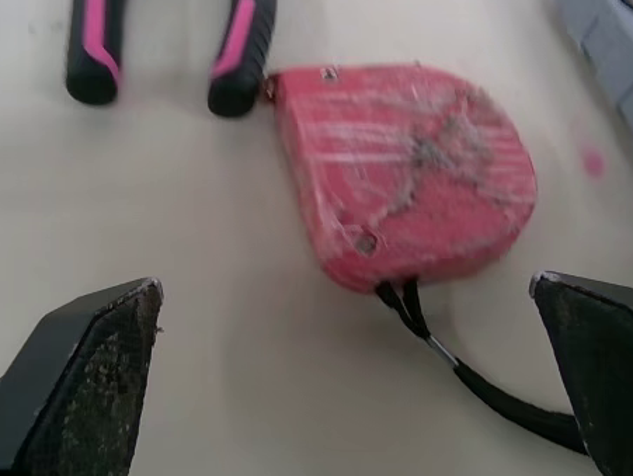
Operator: whats closer to the camera pixel (614,37) or pixel (375,245)
Robot: pixel (375,245)
Operator: 0.08m — is pixel (264,250) closer than that to the camera? Yes or no?
Robot: no
Operator: Tell me how far into the scene the tape measure at (411,173) sits, measured from the camera. Measure in metres. Digits only.
Robot: 0.122
